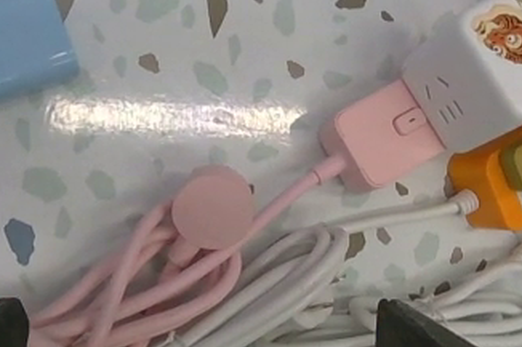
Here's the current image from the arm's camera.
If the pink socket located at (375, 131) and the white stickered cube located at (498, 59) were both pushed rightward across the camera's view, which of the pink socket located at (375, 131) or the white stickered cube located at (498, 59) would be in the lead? The white stickered cube.
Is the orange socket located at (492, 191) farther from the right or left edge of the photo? Left.
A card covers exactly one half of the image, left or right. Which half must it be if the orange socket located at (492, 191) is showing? Left.
